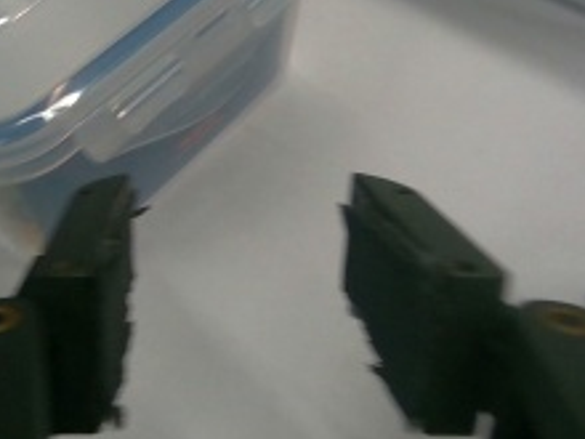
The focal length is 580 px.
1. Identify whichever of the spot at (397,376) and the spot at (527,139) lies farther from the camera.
spot at (527,139)
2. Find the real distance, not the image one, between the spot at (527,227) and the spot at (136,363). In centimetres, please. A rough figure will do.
12
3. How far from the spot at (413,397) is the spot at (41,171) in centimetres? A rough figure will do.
8
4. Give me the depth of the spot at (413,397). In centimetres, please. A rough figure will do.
8
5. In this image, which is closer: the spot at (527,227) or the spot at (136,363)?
spot at (136,363)
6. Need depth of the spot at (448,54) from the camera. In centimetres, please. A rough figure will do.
22
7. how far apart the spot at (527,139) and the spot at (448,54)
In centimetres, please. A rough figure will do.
4
